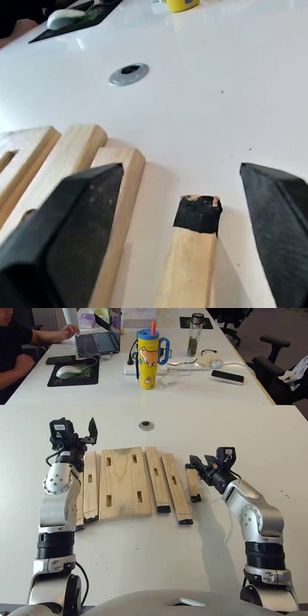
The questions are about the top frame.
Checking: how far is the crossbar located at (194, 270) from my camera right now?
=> 10.7 cm.
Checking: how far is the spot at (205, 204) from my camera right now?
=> 13.0 cm.
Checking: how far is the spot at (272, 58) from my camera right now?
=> 24.1 cm.
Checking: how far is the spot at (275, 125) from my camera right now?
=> 17.2 cm.
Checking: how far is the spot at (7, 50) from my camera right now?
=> 67.7 cm.
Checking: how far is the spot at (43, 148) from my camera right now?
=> 20.6 cm.
